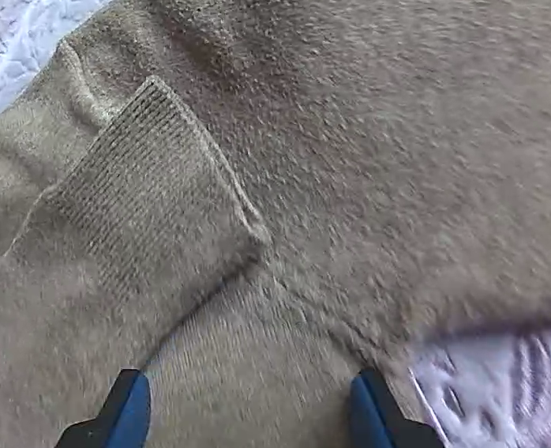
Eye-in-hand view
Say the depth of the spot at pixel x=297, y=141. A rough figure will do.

Maybe 0.14 m.

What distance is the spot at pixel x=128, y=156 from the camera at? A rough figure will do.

0.18 m or so.

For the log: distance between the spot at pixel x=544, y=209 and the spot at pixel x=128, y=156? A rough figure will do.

I'd say 0.14 m.

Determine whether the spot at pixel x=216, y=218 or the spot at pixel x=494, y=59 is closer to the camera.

The spot at pixel x=494, y=59.

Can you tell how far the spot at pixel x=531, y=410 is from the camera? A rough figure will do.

0.10 m.

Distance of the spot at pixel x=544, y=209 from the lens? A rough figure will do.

Looks like 0.10 m.

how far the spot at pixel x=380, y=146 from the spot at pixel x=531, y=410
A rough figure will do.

They're about 0.08 m apart.

